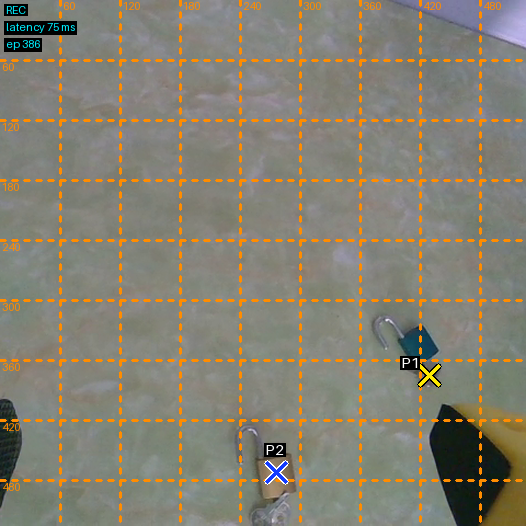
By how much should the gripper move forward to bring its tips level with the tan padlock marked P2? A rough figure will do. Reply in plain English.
Roughly 116 millimetres.
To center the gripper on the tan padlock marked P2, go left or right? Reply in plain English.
For the tan padlock marked P2, it's right.
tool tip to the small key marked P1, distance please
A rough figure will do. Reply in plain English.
My estimate: 310 millimetres.
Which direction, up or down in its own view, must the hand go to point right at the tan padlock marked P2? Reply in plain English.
Down, in the camera frame.
